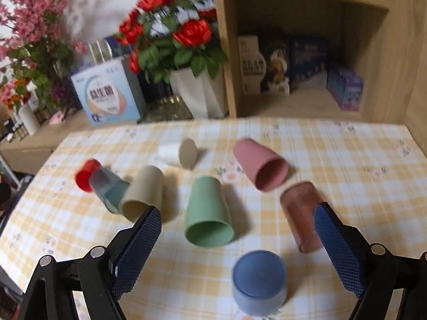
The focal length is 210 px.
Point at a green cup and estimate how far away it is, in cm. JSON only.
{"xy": [209, 212], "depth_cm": 27.6}
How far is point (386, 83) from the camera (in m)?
0.44
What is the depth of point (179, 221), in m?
0.35
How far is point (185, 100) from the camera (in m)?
0.59
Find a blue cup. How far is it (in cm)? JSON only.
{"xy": [260, 280], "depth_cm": 17.0}
